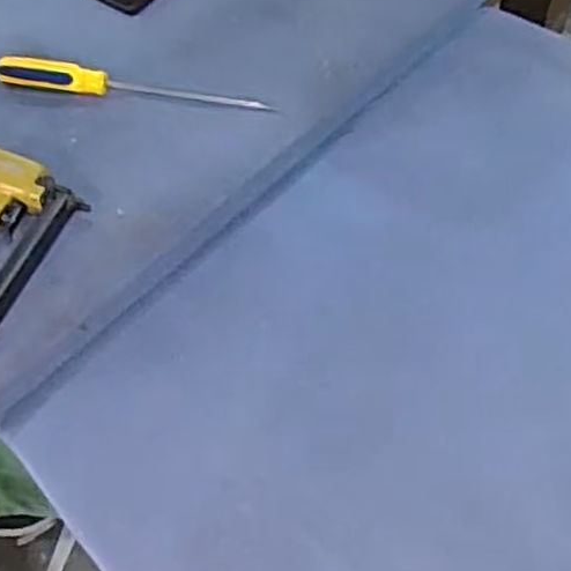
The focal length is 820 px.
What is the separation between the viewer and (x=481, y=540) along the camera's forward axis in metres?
0.626

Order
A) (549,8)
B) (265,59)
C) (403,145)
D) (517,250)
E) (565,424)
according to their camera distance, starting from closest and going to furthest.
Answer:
(565,424), (517,250), (403,145), (265,59), (549,8)

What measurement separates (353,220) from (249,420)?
0.206m

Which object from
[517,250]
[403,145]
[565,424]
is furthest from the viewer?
[403,145]

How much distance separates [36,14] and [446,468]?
2.163ft

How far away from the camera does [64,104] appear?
844 millimetres

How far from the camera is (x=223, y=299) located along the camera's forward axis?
735 mm

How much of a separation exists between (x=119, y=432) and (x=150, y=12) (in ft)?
1.603

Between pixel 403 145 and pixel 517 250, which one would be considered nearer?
pixel 517 250

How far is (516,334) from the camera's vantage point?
0.676 meters

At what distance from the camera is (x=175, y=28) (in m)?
0.905

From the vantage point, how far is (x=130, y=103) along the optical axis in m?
0.847

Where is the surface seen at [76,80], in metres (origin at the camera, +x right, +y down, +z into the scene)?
(-0.213, -0.209, 0.839)

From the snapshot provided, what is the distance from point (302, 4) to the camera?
2.939 feet

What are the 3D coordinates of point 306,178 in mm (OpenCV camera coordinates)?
(21, -103, 786)

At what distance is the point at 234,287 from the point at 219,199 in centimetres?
9.6

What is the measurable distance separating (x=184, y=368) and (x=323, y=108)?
0.307 m

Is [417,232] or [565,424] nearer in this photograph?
[565,424]

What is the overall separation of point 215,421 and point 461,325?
22.3 centimetres

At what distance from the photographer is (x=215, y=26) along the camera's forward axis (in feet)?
2.957

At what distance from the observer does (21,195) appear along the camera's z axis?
74.0cm

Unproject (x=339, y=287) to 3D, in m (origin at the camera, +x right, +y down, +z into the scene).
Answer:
(0.047, 0.002, 0.718)

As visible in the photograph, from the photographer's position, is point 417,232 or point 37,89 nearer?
point 417,232
